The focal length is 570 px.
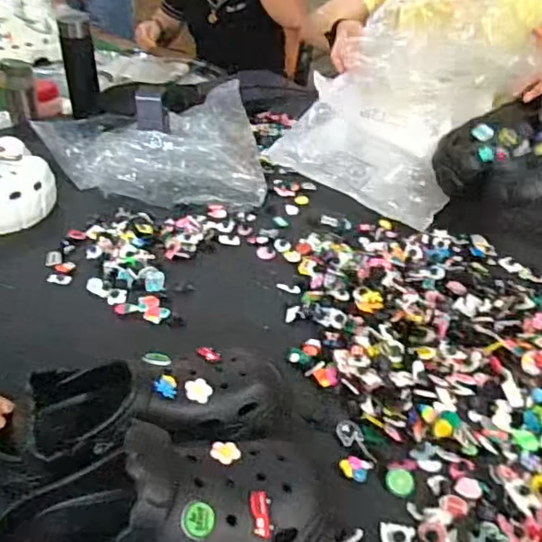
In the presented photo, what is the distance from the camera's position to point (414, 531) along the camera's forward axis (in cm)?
50.3

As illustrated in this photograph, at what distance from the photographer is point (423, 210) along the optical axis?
90.8 cm

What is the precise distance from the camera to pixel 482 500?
1.688ft

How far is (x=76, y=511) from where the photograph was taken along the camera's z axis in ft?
1.49

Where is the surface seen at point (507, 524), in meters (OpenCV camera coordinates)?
(0.208, 0.223, 0.497)

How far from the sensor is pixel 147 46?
1719 mm

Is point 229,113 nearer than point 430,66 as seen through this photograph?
No

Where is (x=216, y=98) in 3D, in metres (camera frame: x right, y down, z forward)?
(-0.105, -0.332, 1.087)

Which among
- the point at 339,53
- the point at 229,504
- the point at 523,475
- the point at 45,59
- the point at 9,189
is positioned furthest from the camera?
the point at 45,59

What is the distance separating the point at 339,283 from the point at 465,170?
0.31 m

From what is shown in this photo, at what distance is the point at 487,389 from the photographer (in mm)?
628

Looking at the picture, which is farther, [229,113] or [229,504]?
[229,113]

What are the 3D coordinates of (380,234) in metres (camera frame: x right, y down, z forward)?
(0.170, -0.057, 0.880)

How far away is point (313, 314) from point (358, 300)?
0.196 feet

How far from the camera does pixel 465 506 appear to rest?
51.1 cm

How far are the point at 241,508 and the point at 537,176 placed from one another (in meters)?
0.64

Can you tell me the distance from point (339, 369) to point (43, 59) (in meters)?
1.59

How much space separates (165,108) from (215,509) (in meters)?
0.81

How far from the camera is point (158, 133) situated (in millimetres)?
984

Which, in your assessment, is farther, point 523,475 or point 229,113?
point 229,113

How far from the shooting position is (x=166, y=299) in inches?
29.49

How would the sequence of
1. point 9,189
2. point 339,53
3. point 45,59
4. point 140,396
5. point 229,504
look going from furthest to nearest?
point 45,59, point 339,53, point 9,189, point 140,396, point 229,504

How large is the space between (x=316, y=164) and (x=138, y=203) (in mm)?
306
